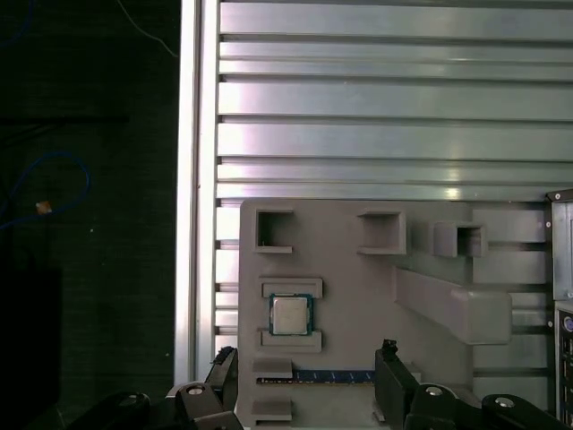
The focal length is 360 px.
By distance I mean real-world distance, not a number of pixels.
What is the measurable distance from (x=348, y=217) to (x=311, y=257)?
0.168ft

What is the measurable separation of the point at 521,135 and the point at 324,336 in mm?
272

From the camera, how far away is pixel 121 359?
1.173 metres

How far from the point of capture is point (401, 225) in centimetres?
29.3

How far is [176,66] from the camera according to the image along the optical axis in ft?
3.961

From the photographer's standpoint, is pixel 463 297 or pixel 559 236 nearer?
pixel 463 297

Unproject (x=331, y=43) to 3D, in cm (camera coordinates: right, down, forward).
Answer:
(4.5, -17.2, 34.4)

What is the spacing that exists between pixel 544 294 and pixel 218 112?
1.181 feet

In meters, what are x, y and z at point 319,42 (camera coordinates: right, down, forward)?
(0.033, -0.173, 0.344)

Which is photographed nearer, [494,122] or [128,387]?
[494,122]

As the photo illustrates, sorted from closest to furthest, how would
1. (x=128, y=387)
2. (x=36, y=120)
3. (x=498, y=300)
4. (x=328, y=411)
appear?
(x=498, y=300), (x=328, y=411), (x=36, y=120), (x=128, y=387)

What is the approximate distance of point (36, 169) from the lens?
1193 mm

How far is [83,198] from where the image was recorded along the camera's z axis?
1.190 meters

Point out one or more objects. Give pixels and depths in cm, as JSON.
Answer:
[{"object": "cpu", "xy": [291, 313], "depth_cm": 31.3}]

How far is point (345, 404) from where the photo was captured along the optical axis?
32.5 centimetres

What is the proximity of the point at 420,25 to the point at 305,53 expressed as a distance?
0.116 m

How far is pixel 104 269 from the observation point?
1.180 meters

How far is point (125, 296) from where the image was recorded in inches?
46.34
